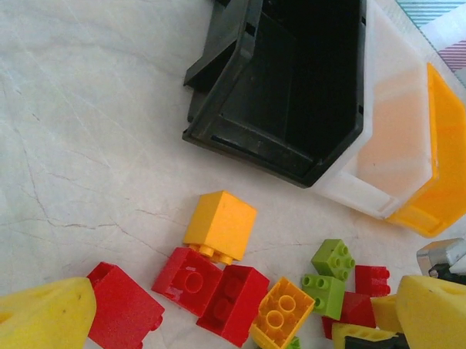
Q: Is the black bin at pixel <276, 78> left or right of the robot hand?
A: Hmm, right.
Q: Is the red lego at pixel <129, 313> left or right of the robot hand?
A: Hmm, left.
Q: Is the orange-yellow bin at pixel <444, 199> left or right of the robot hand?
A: Hmm, right.
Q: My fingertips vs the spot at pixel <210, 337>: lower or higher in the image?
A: The fingertips are higher in the image.
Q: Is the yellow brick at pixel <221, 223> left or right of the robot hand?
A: Hmm, left.
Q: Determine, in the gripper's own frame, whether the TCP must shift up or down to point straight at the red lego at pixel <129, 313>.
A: In the end effector's frame, pointing straight at the red lego at pixel <129, 313> requires the gripper to move down.
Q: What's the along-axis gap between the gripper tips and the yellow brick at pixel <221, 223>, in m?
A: That'd be 0.097 m.
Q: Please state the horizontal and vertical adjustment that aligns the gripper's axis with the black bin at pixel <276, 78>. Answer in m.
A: Move the gripper 0.033 m right and 0.030 m up.
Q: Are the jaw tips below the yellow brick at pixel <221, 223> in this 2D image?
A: Yes.
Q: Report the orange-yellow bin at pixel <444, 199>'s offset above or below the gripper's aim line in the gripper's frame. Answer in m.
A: Move the gripper 0.121 m down.
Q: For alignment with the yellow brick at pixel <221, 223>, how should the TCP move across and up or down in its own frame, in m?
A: It's 0.014 m left and 0.042 m down.
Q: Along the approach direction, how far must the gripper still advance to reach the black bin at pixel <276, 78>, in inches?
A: About 9.4 in along the axis.
